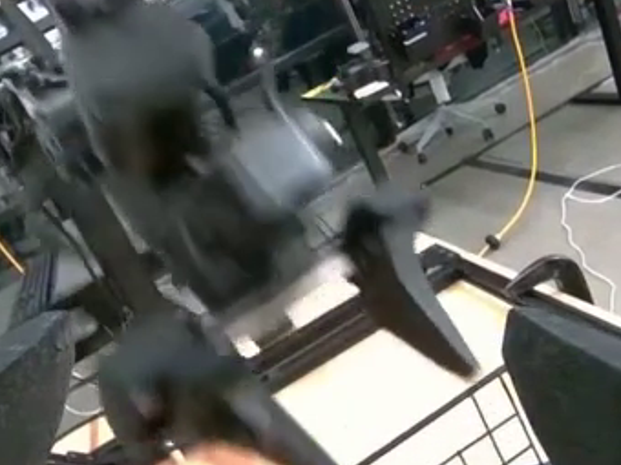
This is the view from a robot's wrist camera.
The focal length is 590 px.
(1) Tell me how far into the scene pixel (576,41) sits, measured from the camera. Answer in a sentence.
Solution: Pixel (576,41) lies at roughly 4.58 m from the camera.
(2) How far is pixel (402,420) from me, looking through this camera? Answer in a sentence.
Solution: Pixel (402,420) has a depth from the camera of 0.60 m.
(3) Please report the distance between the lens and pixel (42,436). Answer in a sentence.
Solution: Pixel (42,436) lies at roughly 0.09 m from the camera.
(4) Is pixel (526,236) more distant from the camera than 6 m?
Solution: no
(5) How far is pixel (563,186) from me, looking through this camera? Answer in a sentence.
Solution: The photo places pixel (563,186) at a depth of 2.79 m.
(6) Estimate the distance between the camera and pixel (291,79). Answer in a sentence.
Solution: The camera is separated from pixel (291,79) by 3.74 m.
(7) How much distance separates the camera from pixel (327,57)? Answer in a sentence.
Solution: In this image, the depth of pixel (327,57) is roughly 3.77 m.
